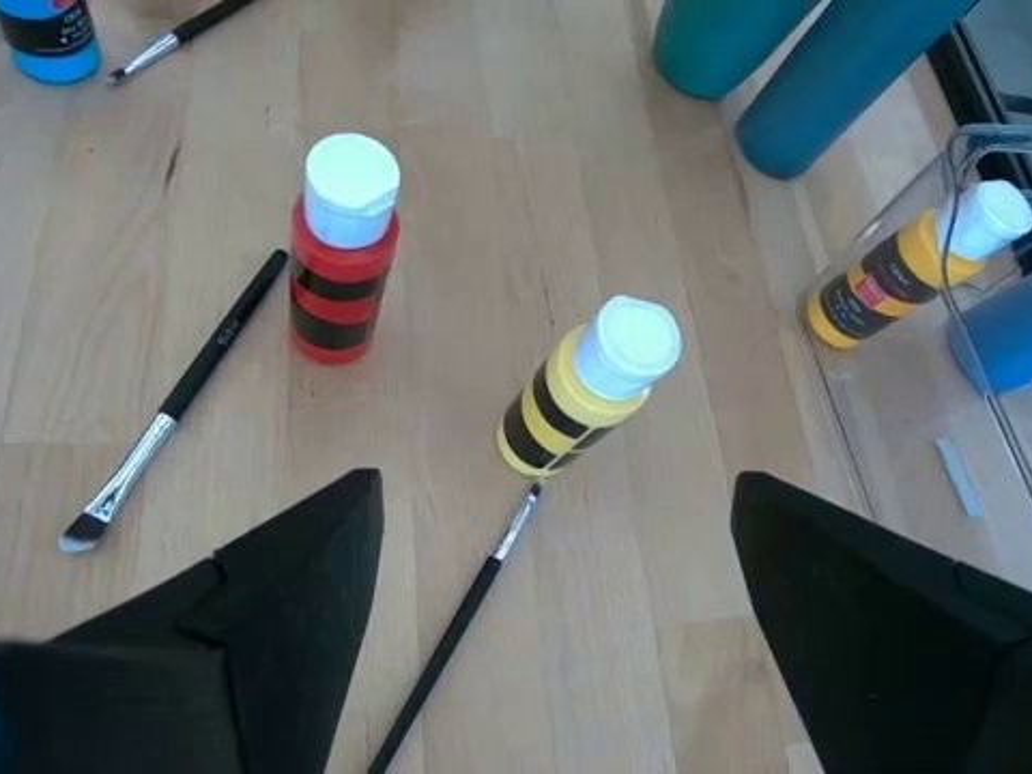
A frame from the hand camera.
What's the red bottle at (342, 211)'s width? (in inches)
~1.2 in

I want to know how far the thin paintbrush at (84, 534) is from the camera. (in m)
~0.226 m

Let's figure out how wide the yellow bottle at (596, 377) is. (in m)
~0.031 m

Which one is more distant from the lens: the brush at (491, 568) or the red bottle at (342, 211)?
the brush

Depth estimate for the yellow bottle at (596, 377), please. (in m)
~0.212 m

